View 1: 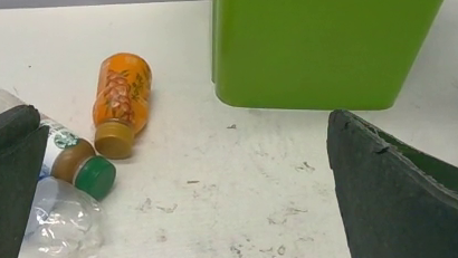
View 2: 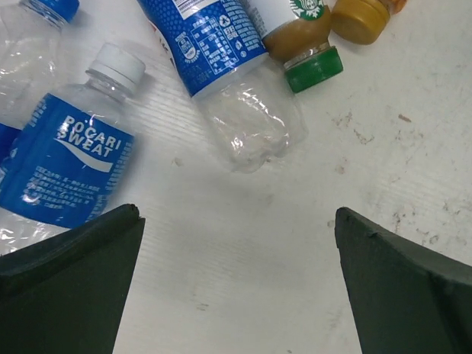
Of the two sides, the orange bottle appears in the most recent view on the right.
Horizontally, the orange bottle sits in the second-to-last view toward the left.
